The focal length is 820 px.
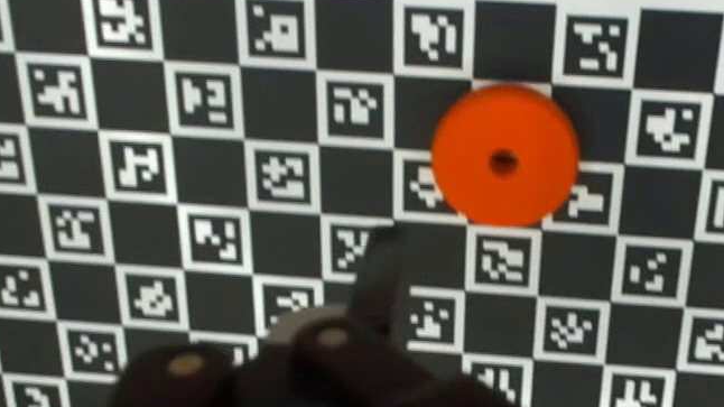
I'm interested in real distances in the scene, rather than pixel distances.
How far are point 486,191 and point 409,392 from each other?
0.364 feet

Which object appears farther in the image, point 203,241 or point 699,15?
point 203,241

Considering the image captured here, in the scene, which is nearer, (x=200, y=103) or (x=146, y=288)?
(x=200, y=103)

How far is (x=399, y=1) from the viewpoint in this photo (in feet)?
0.655

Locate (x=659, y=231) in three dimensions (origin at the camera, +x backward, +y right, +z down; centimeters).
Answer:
(-20.9, 7.8, 0.8)

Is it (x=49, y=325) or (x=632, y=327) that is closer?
(x=632, y=327)

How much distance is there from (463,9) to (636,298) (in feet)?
0.299

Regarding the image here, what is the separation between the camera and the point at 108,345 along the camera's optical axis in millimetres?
260

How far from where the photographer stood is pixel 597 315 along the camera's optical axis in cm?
22.2

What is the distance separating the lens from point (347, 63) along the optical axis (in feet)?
0.685

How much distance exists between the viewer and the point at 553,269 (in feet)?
0.721

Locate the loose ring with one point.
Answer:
(504, 127)

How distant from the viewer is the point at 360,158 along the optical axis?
21.9 cm

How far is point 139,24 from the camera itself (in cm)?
21.7

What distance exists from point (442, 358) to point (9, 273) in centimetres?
12.7

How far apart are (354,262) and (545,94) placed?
0.233 feet

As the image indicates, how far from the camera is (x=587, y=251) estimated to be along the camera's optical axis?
21.5 centimetres

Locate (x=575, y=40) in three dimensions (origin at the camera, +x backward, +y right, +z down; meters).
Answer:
(-0.194, 0.052, -0.040)
